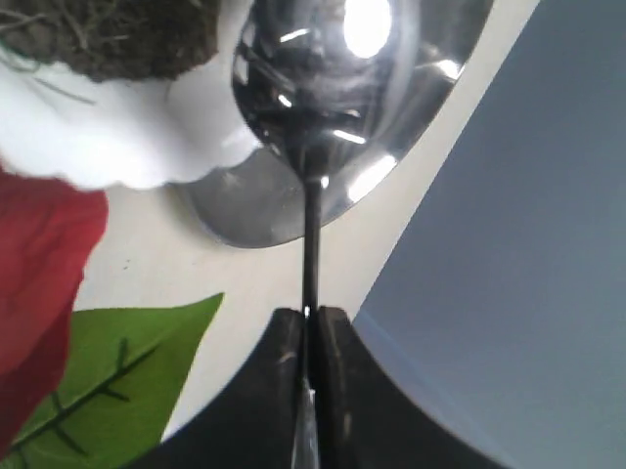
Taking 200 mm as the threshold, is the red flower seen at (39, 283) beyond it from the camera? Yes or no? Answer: no
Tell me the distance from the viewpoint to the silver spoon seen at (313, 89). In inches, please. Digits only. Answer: 4.1
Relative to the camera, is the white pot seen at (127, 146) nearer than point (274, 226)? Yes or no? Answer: yes
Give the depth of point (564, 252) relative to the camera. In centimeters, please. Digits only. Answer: 75.4
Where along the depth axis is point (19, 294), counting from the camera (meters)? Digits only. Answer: 0.121
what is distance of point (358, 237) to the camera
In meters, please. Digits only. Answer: 0.486
